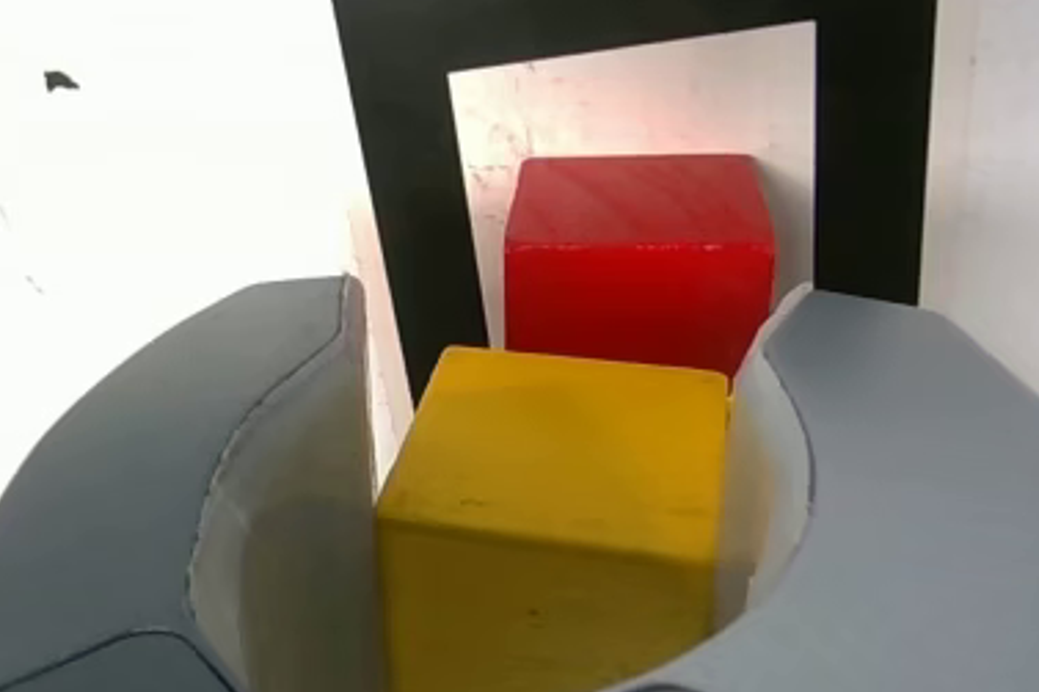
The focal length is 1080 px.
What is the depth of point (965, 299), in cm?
19.4
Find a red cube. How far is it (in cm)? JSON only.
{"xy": [640, 257], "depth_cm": 16.2}
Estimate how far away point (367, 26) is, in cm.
19.0
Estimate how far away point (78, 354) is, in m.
0.238
